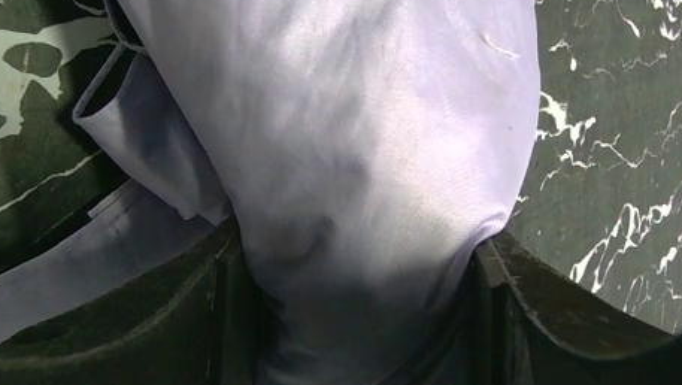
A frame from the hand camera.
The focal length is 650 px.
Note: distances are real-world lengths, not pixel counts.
### What's the spatial distance between the point at (524, 382) and the point at (375, 30)? No need to be exact.
approximately 6 cm

### Give me the range from the camera to the point at (249, 252). No need to be exact.
approximately 11 cm

### Estimate the real-world distance between the point at (196, 217) and the point at (249, 252). No need to be exact.
approximately 3 cm

### nearer the camera? the point at (540, 11) or the point at (524, 382)
the point at (524, 382)

